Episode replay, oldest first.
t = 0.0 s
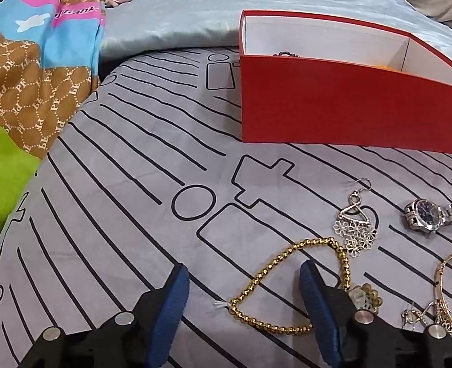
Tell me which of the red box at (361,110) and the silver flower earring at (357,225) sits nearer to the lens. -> the silver flower earring
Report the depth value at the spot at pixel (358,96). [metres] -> ~0.148 m
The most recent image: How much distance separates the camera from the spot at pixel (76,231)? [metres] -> ~0.139 m
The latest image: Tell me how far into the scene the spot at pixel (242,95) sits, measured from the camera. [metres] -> ~0.158 m
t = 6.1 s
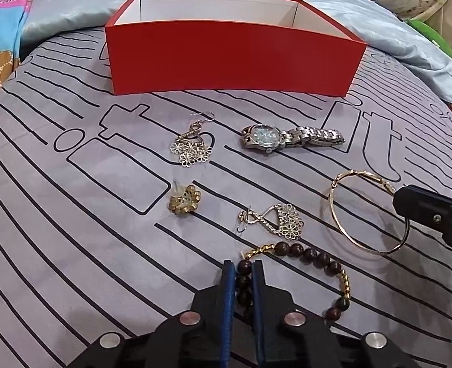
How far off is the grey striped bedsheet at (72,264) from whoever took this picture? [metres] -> ~0.118 m
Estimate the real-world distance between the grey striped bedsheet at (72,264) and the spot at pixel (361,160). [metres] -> ~0.213 m
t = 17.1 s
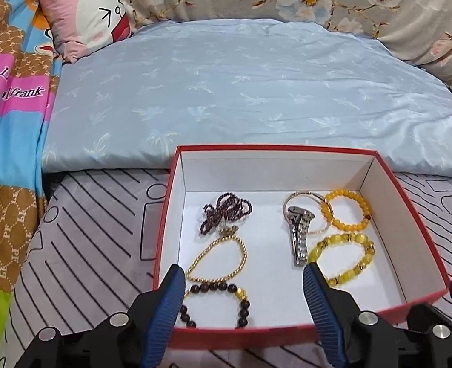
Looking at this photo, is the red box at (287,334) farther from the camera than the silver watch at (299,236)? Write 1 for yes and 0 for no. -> 0
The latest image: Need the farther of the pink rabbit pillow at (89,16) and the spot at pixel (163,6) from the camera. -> the spot at pixel (163,6)
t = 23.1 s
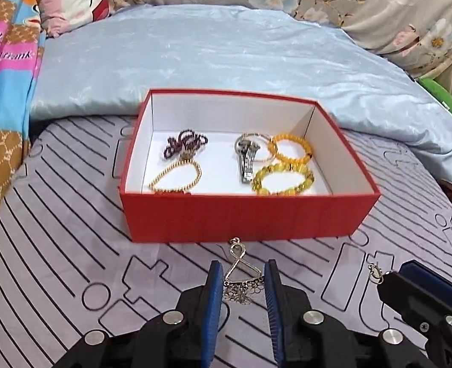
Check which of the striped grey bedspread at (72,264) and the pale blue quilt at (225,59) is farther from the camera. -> the pale blue quilt
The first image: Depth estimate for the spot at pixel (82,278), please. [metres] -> ~0.120 m
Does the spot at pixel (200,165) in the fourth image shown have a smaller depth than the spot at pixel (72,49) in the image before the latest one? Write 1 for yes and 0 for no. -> 1
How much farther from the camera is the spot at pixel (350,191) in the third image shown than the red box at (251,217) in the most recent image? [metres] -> 0.096 m
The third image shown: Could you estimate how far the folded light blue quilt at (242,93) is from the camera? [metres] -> ~0.423 m
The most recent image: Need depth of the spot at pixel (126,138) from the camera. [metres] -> ~0.330 m
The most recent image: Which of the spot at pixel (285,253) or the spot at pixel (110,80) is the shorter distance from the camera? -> the spot at pixel (285,253)
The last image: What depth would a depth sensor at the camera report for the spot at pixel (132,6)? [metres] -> ~0.831 m
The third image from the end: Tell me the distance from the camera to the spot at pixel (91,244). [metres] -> ~0.127 m
